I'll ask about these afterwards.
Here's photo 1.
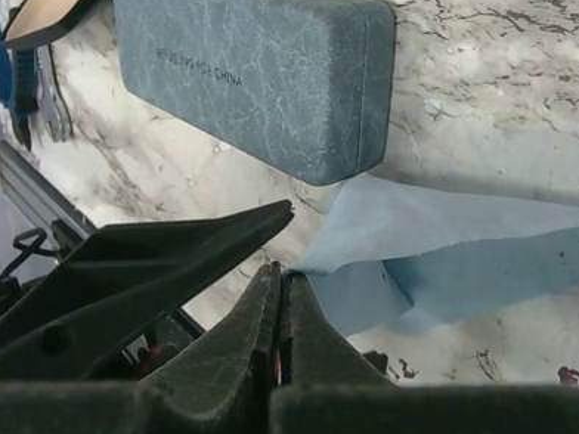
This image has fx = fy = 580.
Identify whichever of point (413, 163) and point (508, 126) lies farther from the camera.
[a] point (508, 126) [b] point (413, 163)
b
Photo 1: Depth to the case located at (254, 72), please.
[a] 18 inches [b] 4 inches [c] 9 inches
c
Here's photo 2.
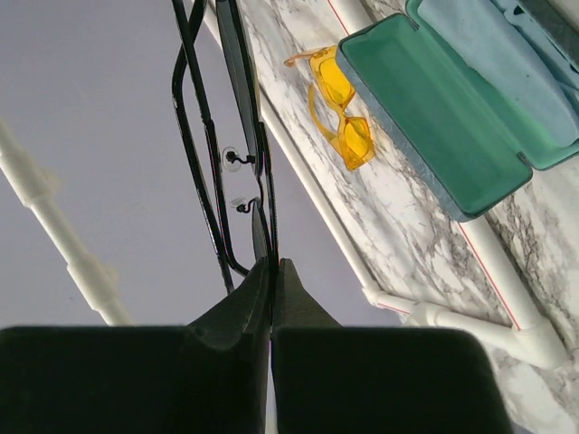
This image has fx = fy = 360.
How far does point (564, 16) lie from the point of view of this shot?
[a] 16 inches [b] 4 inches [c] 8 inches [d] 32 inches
c
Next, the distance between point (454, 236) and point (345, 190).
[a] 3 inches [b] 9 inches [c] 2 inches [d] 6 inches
b
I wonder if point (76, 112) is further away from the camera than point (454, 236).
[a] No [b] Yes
b
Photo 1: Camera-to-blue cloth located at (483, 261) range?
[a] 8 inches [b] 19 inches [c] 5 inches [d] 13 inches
a
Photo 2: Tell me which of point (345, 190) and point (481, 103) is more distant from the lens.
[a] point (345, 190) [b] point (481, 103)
a
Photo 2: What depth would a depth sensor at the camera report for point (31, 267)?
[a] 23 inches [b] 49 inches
a
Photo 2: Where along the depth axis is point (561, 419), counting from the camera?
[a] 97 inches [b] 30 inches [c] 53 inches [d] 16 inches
d
